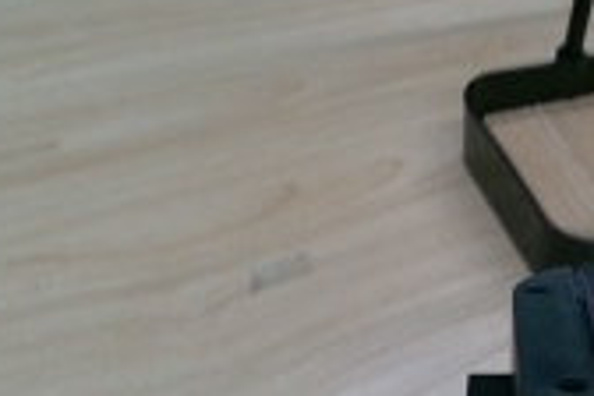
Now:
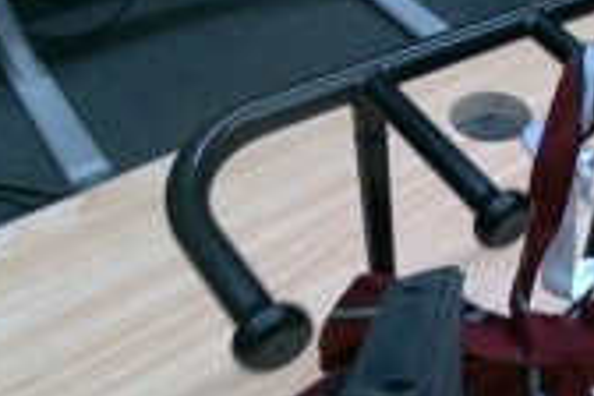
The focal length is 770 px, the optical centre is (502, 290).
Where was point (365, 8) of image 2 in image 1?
out of view
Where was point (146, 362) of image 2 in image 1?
[343, 11]
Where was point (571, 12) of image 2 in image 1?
out of view
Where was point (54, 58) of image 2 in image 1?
out of view
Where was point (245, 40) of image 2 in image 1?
out of view
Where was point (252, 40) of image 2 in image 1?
out of view
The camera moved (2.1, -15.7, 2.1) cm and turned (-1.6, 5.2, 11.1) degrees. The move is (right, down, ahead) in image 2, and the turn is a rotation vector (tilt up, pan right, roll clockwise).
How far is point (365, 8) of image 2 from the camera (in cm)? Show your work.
Match in image 1: out of view, so can't triangulate
Depth ~ 171.7 cm
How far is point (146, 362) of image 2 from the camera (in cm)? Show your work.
Match in image 1: (343, 11)
Lens distortion: small
With the camera's turn undone = (343, 11) rotated by (1.6, -5.2, -11.1) degrees = (212, 23)
Shift in y = 23 - 362 = -339 px
Pixels from centre = 23 - 290 = -267 px
Depth = (focal length * move down - pixels from centre * move ahead) / shift = (770 * (-15.7) - (-267) * 2.1) / (-339) = (-12089 - (-560.7)) / (-339) = -11528.3 / (-339) = 34.0 cm
